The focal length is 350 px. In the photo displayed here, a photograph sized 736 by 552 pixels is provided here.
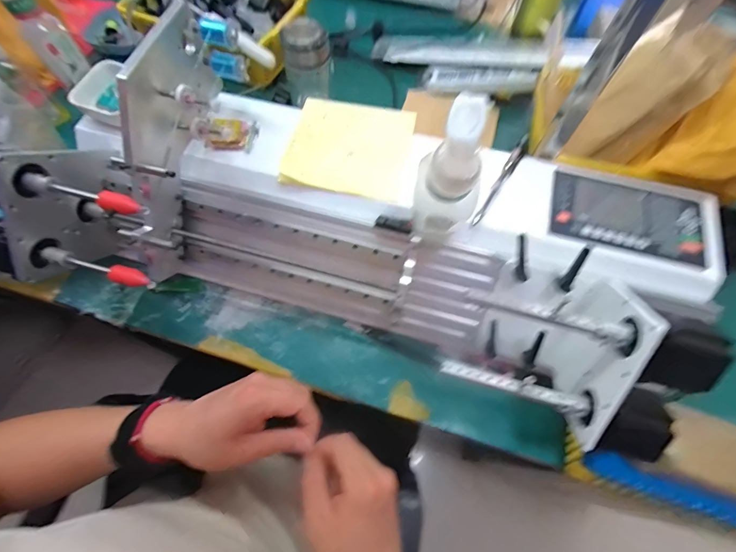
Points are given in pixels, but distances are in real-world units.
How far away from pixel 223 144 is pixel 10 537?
0.422 meters

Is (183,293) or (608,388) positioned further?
(183,293)

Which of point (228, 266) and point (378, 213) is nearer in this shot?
point (378, 213)

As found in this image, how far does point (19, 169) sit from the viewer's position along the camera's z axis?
0.427 meters

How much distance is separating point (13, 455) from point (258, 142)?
0.445 meters

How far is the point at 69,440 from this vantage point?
37.1cm

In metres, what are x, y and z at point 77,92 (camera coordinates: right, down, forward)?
(-0.464, -0.293, 0.560)

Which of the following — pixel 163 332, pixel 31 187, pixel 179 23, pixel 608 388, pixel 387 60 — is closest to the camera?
pixel 608 388

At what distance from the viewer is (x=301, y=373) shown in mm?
468

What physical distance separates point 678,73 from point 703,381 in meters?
0.383

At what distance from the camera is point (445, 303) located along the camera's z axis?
0.432m

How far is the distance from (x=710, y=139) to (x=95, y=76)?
904 millimetres

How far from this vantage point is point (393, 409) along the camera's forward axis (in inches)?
17.56

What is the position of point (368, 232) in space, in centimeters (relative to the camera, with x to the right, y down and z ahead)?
(0.0, -5.3, 42.2)

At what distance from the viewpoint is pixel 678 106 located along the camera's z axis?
461 millimetres

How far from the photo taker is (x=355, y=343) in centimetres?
48.5

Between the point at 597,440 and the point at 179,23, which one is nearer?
the point at 597,440

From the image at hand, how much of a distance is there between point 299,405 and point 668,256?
0.429 metres

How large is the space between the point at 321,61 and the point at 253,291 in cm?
36.3

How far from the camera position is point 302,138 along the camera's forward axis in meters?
0.448

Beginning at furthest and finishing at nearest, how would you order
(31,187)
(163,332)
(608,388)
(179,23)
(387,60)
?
(387,60), (163,332), (31,187), (179,23), (608,388)

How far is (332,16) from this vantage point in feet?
2.683

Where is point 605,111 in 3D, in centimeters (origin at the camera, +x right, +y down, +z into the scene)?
(34.1, -23.7, 49.9)
